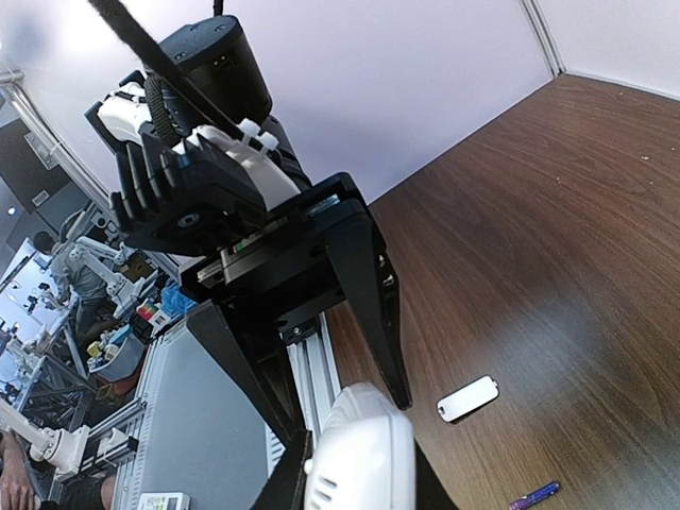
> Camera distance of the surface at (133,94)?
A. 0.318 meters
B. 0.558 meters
A.
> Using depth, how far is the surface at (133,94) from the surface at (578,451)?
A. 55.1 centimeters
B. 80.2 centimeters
A.
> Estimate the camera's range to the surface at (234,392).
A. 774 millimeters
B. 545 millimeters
B.
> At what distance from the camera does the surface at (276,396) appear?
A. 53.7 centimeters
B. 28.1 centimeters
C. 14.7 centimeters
C.
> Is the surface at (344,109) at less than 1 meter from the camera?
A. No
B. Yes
B.
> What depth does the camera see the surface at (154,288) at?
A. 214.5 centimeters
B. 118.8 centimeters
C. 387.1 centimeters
B.
